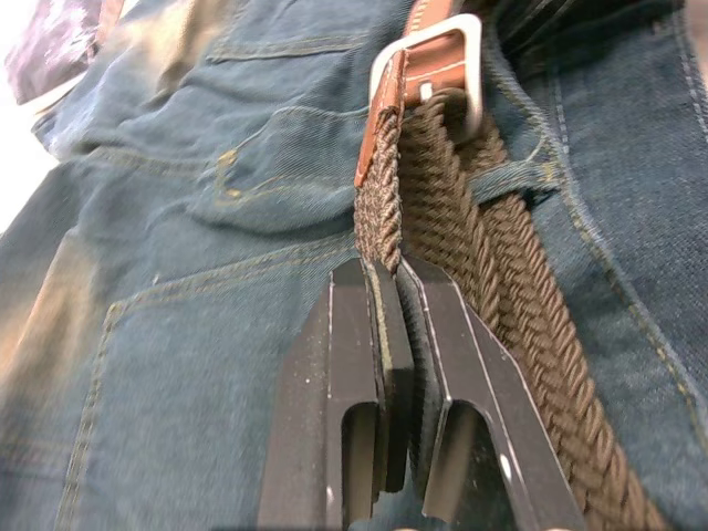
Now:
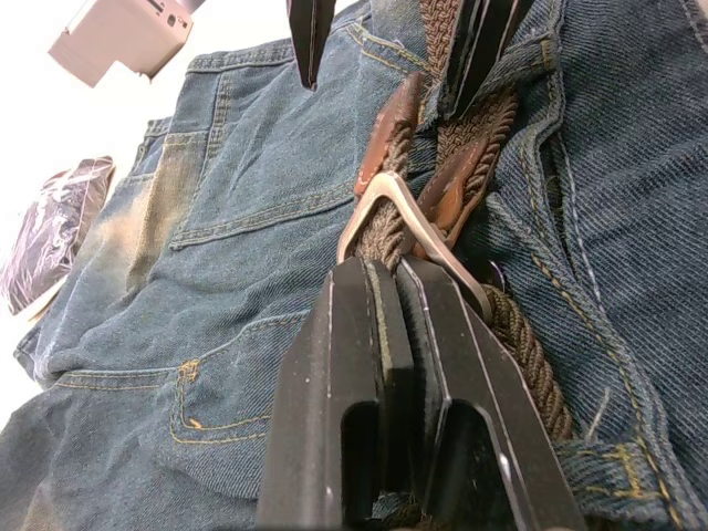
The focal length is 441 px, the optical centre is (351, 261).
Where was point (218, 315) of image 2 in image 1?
[260, 117]
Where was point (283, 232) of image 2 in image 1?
[328, 60]
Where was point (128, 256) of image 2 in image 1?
[160, 61]
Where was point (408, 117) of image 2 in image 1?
moved
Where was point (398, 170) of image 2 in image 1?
on the gripper
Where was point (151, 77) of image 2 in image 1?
out of view
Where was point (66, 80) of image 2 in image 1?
out of view
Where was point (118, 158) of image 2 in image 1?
out of view
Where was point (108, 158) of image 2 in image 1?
out of view
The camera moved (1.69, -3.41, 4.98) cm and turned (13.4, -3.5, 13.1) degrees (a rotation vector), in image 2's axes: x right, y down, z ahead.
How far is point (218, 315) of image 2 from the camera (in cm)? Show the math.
Match in image 1: (260, 117)
Lens distortion: small
With the camera's turn undone = (260, 117) rotated by (-13.4, 3.5, -13.1) degrees = (274, 245)
Shift in y = 245 − 315 = -70 px
Pixels from centre = 245 − 261 = -16 px
Depth = (focal length × move down − pixels from centre × move ahead) ÷ shift = (441 × (-3.41) − (-16) × 4.98) ÷ (-70) = (-1503.81 − (-79.68)) ÷ (-70) = -1424.13 ÷ (-70) = 20.3 cm
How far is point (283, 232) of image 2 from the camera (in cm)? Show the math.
Match in image 1: (328, 60)
Lens distortion: small
With the camera's turn undone = (328, 60) rotated by (-13.4, 3.5, -13.1) degrees = (325, 181)
Shift in y = 181 − 232 = -51 px
Pixels from centre = 181 − 261 = -80 px
Depth = (focal length × move down − pixels from centre × move ahead) ÷ shift = (441 × (-3.41) − (-80) × 4.98) ÷ (-51) = (-1503.81 − (-398.4)) ÷ (-51) = -1105.41 ÷ (-51) = 21.7 cm
